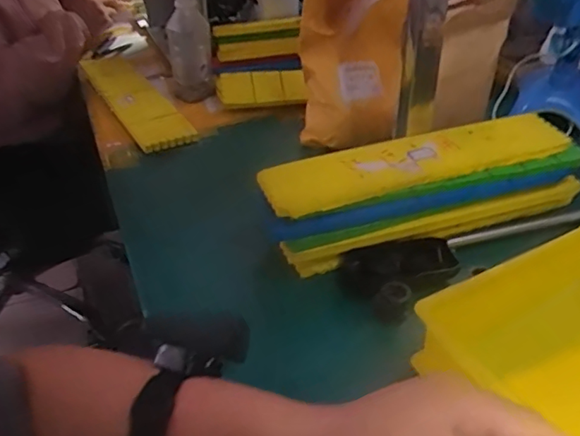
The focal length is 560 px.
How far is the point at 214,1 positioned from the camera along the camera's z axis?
1023 millimetres

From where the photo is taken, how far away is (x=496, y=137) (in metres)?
0.637

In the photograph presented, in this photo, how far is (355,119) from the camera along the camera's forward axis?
75.0cm

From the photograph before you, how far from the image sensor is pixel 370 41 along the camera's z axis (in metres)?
0.733

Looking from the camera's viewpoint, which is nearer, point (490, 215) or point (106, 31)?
point (490, 215)

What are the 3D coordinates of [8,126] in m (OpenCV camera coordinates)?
(-0.510, -0.165, 0.999)

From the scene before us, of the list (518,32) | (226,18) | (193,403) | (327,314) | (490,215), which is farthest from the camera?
(226,18)

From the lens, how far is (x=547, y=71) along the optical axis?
831 millimetres

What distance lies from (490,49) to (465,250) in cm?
24.7

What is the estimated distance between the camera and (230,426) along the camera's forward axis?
1.062 feet

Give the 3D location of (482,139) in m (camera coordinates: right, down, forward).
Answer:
(0.215, -0.087, 0.632)

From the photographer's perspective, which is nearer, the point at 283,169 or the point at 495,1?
the point at 283,169

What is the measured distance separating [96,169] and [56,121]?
4.66 inches

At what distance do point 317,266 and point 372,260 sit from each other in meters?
0.059

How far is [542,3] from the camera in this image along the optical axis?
2.336 feet

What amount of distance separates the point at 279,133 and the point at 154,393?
0.532 m

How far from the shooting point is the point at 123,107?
842 millimetres

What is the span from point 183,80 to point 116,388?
2.049 feet

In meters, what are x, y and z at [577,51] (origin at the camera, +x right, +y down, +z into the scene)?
(0.379, -0.220, 0.751)

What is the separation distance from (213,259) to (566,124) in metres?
0.560

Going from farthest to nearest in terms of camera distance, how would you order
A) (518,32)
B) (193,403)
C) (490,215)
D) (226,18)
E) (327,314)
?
1. (226,18)
2. (518,32)
3. (490,215)
4. (327,314)
5. (193,403)

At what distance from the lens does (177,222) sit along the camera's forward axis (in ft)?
2.126

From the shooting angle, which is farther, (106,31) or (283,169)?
(106,31)
